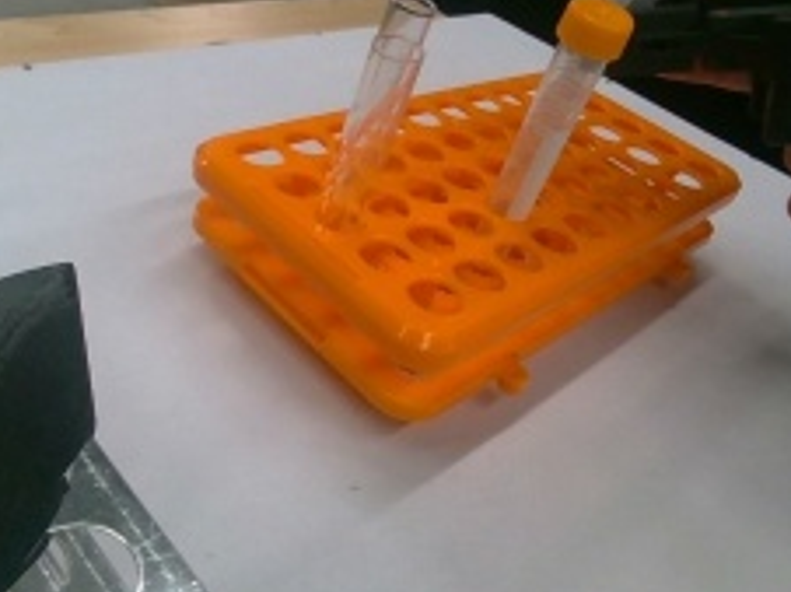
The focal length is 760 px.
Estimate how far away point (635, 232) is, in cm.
30.1
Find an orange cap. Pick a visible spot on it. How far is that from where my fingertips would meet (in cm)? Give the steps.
Where the fingertips would meet: at (448, 290), depth ~ 11.2 cm
Orange cap: at (596, 26), depth ~ 22.7 cm
Forward = object depth - fingertip depth = 22.7 - 11.2 = 11.5 cm
Right of the fingertips ~ 5.5 cm
Down from the fingertips ~ -7.7 cm
Total distance = sqrt(forward**2 + right**2 + down**2) = sqrt(11.5**2 + 5.5**2 + (-7.7)**2) = 14.9 cm
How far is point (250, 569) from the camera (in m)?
0.203
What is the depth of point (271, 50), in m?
0.473
